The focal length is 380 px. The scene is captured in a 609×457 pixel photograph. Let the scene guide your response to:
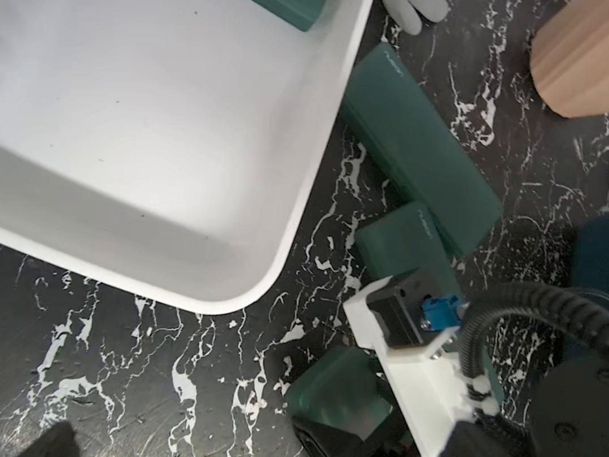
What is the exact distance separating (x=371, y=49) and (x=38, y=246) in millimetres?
332

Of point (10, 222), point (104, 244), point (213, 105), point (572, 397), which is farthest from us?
point (213, 105)

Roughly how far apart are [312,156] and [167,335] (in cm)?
17.1

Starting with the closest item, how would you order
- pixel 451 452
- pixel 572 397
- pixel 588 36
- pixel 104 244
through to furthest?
pixel 451 452
pixel 572 397
pixel 104 244
pixel 588 36

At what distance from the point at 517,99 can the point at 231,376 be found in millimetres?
411

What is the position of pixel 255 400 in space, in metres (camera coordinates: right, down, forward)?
(-0.042, 0.134, 0.312)

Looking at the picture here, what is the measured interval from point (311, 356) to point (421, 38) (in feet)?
1.05

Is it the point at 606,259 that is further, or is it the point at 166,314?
the point at 606,259

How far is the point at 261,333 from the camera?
0.32m

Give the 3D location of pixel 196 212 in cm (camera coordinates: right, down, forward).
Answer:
(-9.0, -1.3, 30.3)

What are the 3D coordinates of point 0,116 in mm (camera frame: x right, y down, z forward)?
(-220, -76, 250)

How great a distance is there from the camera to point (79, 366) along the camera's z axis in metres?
0.26

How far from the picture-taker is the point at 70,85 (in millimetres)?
271

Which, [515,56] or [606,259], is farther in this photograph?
[515,56]

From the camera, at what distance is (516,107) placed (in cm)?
44.7

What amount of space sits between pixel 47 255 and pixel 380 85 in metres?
0.29

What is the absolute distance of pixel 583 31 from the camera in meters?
0.39

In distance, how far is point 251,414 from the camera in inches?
12.20

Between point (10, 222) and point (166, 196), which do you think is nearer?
point (10, 222)

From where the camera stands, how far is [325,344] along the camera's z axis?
0.34m

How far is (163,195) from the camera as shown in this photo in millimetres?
293

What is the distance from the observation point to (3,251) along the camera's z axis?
0.25 m

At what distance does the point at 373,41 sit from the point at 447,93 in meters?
0.10
